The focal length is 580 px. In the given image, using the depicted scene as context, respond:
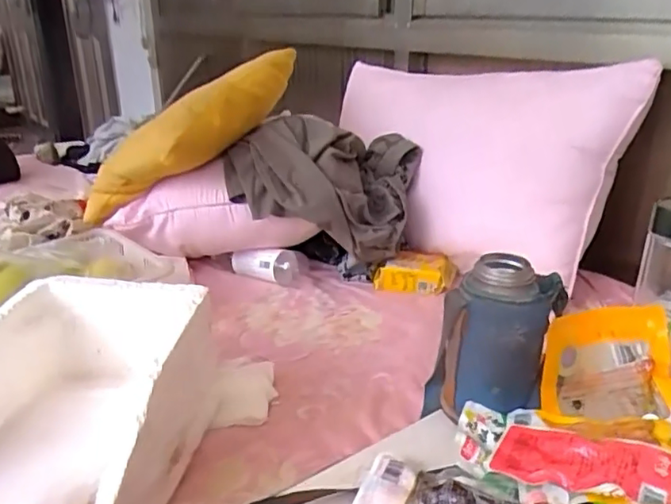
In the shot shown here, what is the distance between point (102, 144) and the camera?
6.380 feet

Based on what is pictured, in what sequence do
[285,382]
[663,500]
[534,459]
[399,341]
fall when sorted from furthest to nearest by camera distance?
1. [399,341]
2. [285,382]
3. [534,459]
4. [663,500]

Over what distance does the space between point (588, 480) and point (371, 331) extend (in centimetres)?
44.4

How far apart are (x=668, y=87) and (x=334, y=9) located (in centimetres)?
82.7

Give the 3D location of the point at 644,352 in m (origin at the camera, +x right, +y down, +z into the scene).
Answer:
(0.313, 0.101, 0.583)

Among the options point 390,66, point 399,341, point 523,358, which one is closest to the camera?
point 523,358

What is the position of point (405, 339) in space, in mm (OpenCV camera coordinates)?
(101, 126, 834)

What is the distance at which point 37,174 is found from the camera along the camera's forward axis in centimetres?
186.2

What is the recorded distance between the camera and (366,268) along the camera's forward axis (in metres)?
1.048

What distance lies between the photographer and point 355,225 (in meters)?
0.933

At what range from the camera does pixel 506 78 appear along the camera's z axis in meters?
1.092

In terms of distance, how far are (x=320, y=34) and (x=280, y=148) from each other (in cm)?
69.3

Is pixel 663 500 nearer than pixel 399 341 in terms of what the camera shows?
Yes

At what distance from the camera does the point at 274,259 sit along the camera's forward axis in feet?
3.423

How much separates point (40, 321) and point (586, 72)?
875mm

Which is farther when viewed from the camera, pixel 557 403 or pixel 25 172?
pixel 25 172

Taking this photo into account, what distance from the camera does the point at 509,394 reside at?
0.558 m

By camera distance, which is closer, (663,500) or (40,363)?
(663,500)

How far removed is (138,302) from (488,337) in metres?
0.393

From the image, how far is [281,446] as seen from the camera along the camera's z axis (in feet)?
2.078

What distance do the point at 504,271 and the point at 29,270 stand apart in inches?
24.88

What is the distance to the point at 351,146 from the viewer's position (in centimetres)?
103.8

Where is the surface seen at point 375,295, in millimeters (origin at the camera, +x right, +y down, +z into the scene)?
(70, 76, 1007)
